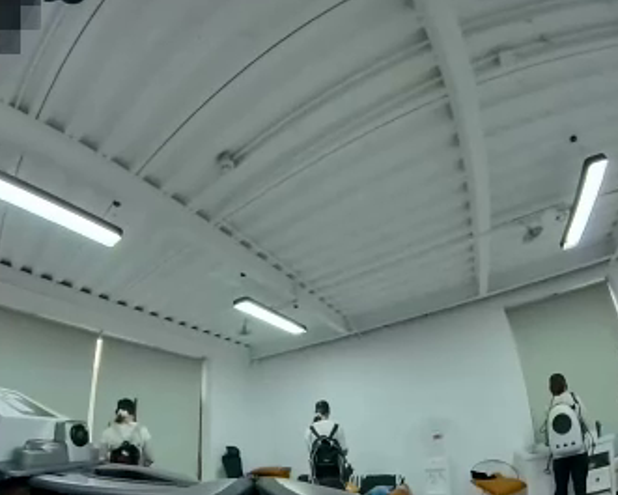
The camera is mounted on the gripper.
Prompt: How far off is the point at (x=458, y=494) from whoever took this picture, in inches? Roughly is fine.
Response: The camera is 87 inches from the point at (x=458, y=494).

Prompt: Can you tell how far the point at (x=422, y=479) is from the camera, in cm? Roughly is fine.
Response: About 248 centimetres from the camera.

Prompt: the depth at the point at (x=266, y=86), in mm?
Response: Maybe 1448 millimetres.

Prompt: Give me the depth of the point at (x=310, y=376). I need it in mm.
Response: I'd estimate 3857 millimetres.

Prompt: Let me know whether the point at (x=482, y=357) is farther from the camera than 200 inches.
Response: no

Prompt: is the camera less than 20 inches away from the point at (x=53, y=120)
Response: no

